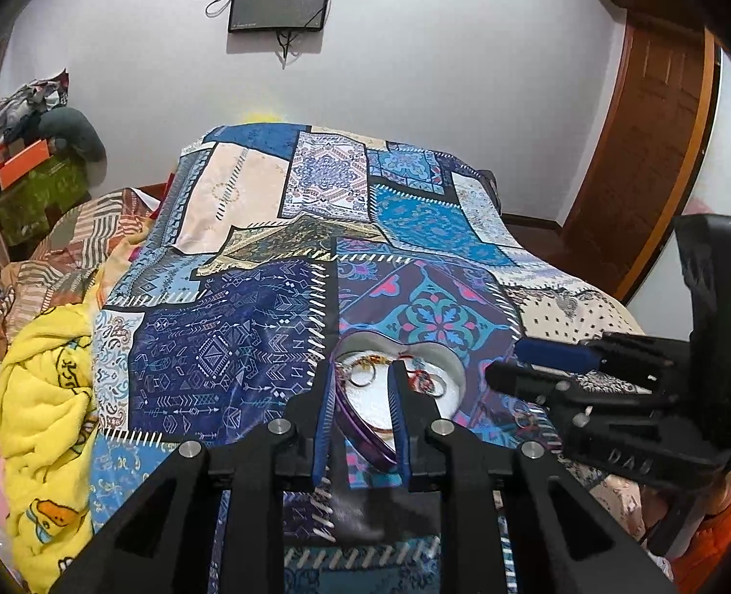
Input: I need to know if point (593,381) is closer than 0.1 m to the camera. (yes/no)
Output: No
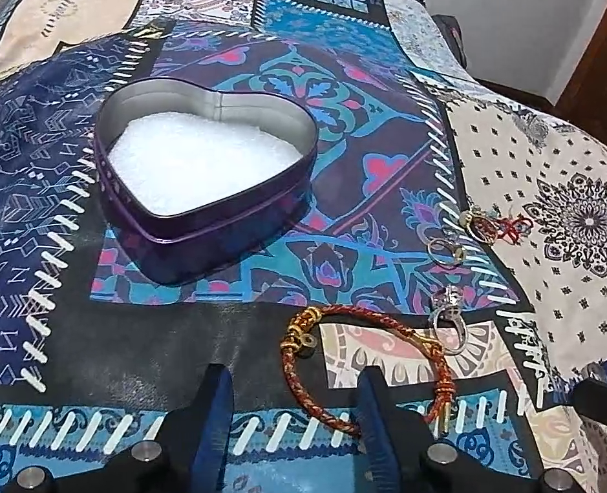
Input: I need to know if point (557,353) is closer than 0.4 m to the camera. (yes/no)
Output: Yes
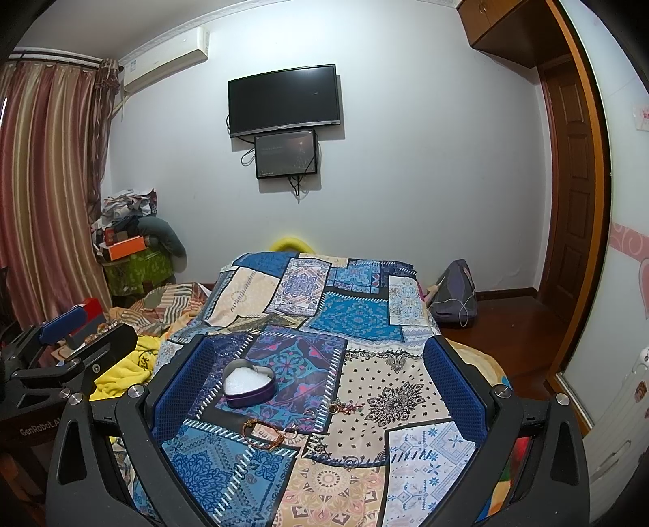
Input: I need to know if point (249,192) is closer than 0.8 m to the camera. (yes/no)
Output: No
